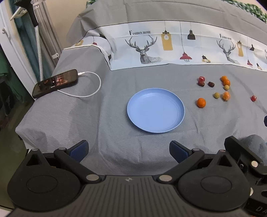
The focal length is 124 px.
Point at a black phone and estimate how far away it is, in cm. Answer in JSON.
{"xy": [56, 83], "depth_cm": 33.1}
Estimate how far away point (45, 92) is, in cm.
31.3
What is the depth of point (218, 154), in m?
0.08
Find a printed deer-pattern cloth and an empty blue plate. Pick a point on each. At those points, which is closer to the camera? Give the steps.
Printed deer-pattern cloth: pixel (175, 48), depth ≈ 65.3 cm
Empty blue plate: pixel (156, 113), depth ≈ 43.0 cm
Depths: 43.0 < 65.3
Closer: empty blue plate
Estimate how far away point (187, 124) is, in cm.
38.8
